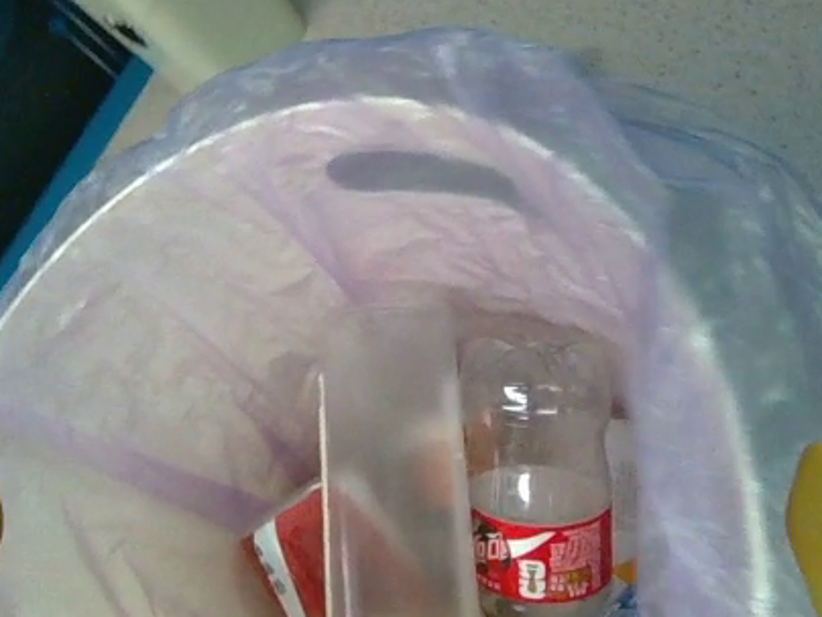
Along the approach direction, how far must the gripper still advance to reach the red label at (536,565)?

About 145 millimeters.

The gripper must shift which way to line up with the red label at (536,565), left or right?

Right.

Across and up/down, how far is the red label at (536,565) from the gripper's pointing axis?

Right: 59 millimeters, down: 195 millimeters.

